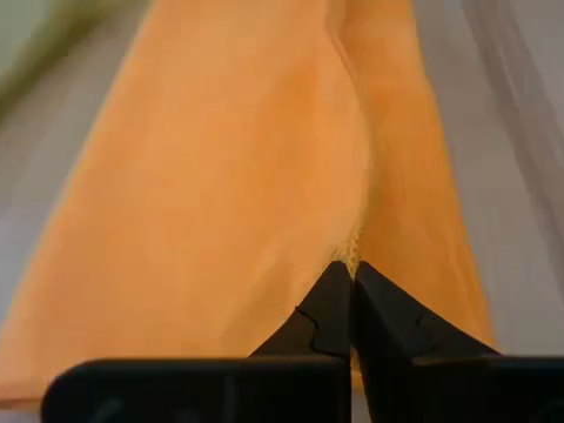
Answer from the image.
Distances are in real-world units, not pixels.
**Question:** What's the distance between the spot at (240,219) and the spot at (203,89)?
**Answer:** Around 9.9 cm

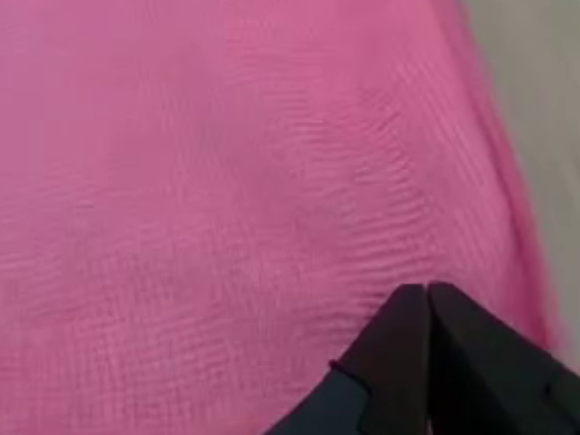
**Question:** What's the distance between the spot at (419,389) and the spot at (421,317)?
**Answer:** Around 2.1 cm

